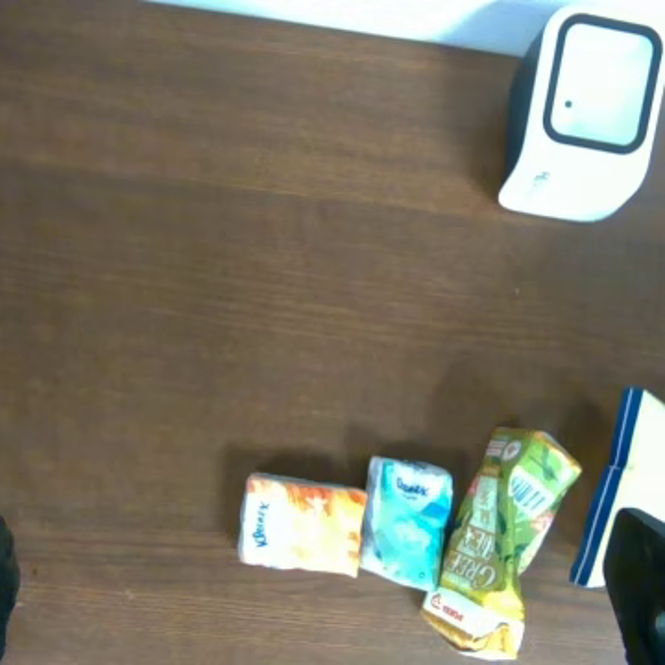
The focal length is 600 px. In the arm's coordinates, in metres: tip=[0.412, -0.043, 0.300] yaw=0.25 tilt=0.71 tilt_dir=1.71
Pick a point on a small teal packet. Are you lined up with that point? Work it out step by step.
Small teal packet: pixel (411, 486)
Where the gripper would land if lowered straight down: (268, 503)
Error right in the picture ≈ 0.089 m
Error up in the picture ≈ 0.011 m
Picture right, in the arm's axes = (cos(yaw), sin(yaw)) = (cos(0.25), sin(0.25)) = (0.969, 0.247)
Picture up, in the arm's axes = (-sin(yaw), cos(yaw)) = (-0.247, 0.969)
Move = error right × picture right + error up × picture up = 0.089 × (0.969, 0.247) + 0.011 × (-0.247, 0.969) = (0.084, 0.033) m
New position = tip + move = (0.412, -0.043) + (0.084, 0.033) = (0.496, -0.010) m
Length of the move = √(0.084² + 0.033²) = 0.090 m
Lined up (within 0.02 m)? 0.090 ≥ 0.02, so no
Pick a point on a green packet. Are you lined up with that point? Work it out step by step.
Green packet: pixel (529, 471)
Where the gripper would land if lowered straight down: (268, 503)
Error right in the picture ≈ 0.154 m
Error up in the picture ≈ 0.021 m
Picture right, in the arm's axes = (cos(yaw), sin(yaw)) = (cos(0.25), sin(0.25)) = (0.969, 0.247)
Picture up, in the arm's axes = (-sin(yaw), cos(yaw)) = (-0.247, 0.969)
Move = error right × picture right + error up × picture up = 0.154 × (0.969, 0.247) + 0.021 × (-0.247, 0.969) = (0.144, 0.058) m
New position = tip + move = (0.412, -0.043) + (0.144, 0.058) = (0.556, 0.015) m
Length of the move = √(0.144² + 0.058²) = 0.155 m
Lined up (within 0.02 m)? 0.155 ≥ 0.02, so no
